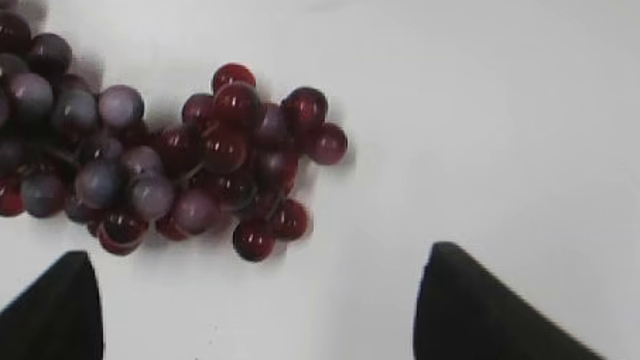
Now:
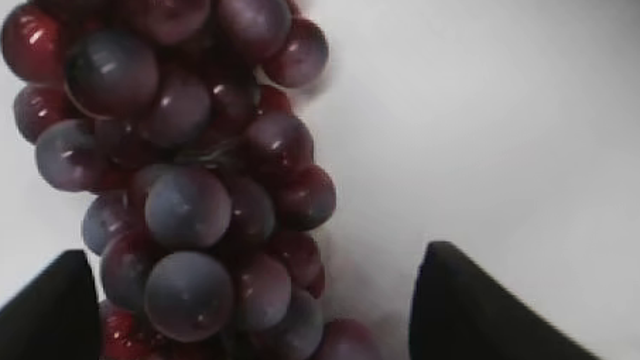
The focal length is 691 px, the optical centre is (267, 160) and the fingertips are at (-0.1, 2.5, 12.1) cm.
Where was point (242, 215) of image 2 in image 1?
[3, 71]
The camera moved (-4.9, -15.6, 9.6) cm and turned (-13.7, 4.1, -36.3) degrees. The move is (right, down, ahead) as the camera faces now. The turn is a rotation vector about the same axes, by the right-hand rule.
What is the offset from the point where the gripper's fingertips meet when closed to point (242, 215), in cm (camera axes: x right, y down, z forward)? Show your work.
In image 1: (3, 71)
Lens distortion: small
With the camera's turn undone = (3, 71) rotated by (13.7, -4.1, 36.3) degrees = (93, -277)
Shift in y = -277 - 215 = -492 px
Pixels from centre = -277 - 160 = -437 px
Depth = (focal length × move down - pixels from centre × move ahead) / shift = (691 × (-15.6) - (-437) × 9.6) / (-492) = (-10779.6 - (-4195.2)) / (-492) = -6584.4 / (-492) = 13.4 cm
Right of the camera = (x - centre x) × depth / focal length = (242 - 267) × 13.4 / 691 = -0.5 cm
Down from the camera = (y - centre y) × depth / focal length = (215 - 160) × 13.4 / 691 = 1.1 cm
From the fingertips = (right, down, depth) - fingertips = (-0.5, 1.1, 13.4) - (-0.1, 2.5, 12.1) = (-0.4, -1.4, 1.3) cm
Would closing now pinch that exact spot? no
